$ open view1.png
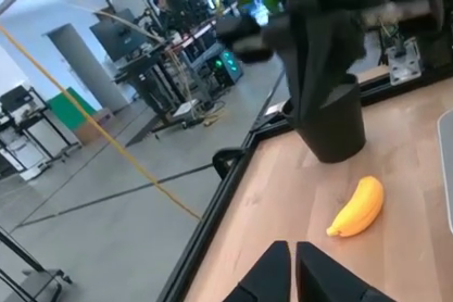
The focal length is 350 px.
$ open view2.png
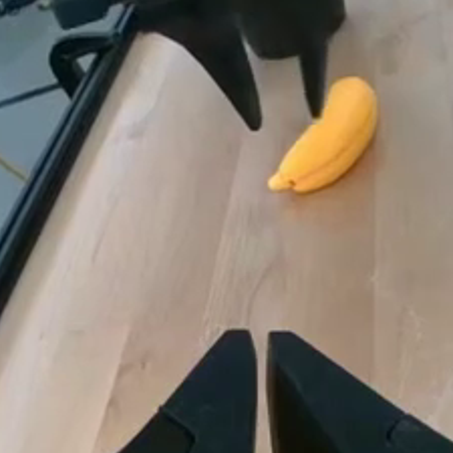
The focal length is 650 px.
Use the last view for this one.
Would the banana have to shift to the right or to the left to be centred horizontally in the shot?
Left
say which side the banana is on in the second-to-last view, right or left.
Right
